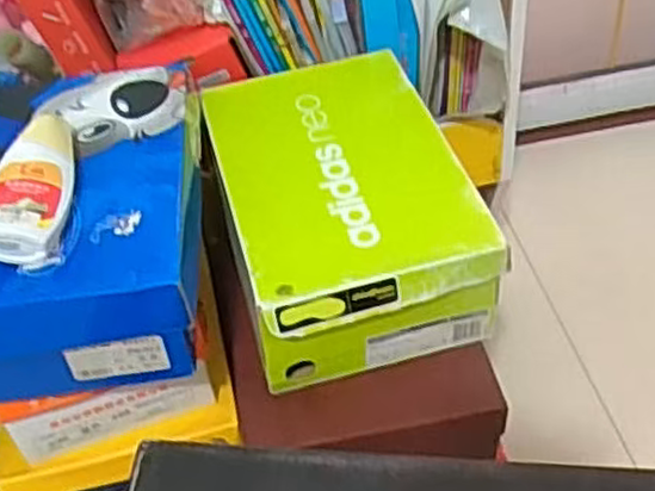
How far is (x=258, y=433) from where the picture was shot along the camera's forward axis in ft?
2.194

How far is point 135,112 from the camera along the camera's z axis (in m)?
0.705

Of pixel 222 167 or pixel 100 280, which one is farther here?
pixel 222 167

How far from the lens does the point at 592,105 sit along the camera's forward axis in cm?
144.8

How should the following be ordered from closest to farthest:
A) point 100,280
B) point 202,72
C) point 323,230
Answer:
point 100,280, point 323,230, point 202,72

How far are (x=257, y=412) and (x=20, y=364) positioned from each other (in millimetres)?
186

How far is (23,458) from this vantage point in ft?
2.253

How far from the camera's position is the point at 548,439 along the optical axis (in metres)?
1.000

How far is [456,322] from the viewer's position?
27.10 inches

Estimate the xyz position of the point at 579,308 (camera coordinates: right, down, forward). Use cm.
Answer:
(34.3, 8.5, 115.4)

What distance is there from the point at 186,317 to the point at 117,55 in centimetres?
40.2

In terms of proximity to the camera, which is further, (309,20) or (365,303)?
(309,20)

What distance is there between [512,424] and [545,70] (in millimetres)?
653

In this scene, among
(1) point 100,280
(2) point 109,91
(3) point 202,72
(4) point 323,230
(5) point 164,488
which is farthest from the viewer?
(3) point 202,72

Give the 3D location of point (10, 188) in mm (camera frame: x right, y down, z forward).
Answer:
(-224, -40, 593)

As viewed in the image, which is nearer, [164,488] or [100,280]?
[164,488]

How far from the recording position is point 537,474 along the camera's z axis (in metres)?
0.329

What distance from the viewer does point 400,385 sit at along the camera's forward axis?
682mm

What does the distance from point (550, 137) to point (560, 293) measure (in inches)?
14.81

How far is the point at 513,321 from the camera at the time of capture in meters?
1.146

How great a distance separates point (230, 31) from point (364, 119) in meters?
0.174

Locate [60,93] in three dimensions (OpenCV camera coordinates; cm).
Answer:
(-23.0, -13.1, 72.2)

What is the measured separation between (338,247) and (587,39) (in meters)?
0.911
